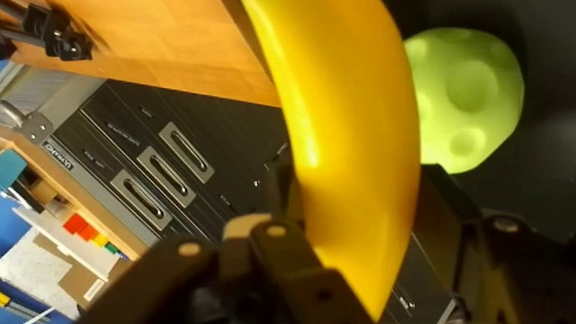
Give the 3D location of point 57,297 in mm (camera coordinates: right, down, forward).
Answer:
(-769, 452, 1810)

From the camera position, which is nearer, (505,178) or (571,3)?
(571,3)

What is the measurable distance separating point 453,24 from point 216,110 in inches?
52.51

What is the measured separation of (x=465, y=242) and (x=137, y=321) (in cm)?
7.9

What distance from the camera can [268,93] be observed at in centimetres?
77.0

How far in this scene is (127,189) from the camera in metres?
1.37

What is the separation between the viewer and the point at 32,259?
5.791ft

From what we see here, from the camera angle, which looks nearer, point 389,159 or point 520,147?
point 389,159

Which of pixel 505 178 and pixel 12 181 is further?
pixel 12 181

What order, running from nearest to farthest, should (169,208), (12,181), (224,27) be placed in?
(224,27) < (12,181) < (169,208)

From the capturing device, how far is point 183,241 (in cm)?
12.4

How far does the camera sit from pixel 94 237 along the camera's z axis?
1422mm

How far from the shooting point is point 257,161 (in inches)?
64.41

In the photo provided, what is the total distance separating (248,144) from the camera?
1.61 metres

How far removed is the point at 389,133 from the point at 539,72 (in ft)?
0.39

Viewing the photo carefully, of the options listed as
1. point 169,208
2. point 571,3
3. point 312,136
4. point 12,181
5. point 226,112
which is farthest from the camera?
point 226,112

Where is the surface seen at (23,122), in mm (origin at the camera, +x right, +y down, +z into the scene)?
(-592, -88, 1228)

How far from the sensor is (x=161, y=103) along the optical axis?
143.5 centimetres

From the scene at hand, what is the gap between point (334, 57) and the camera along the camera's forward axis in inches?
5.42

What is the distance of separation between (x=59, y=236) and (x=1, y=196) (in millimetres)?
485

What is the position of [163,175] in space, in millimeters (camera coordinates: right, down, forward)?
(-326, 37, 1436)

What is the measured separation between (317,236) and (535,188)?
140 millimetres

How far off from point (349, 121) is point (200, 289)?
5.7cm
